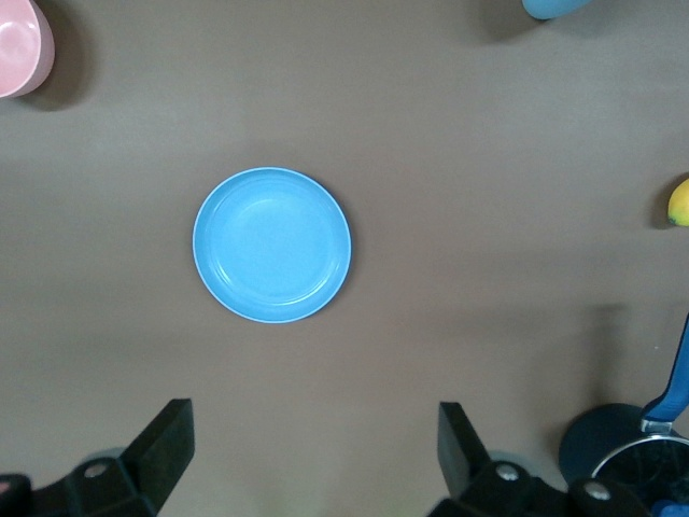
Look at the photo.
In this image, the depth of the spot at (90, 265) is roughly 55.6 centimetres.
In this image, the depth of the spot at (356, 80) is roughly 50.2 centimetres.
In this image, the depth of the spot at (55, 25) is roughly 49.6 centimetres.
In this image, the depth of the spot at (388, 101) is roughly 50.7 centimetres.
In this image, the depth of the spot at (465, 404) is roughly 58.8 centimetres.
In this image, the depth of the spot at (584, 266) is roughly 54.4 centimetres.
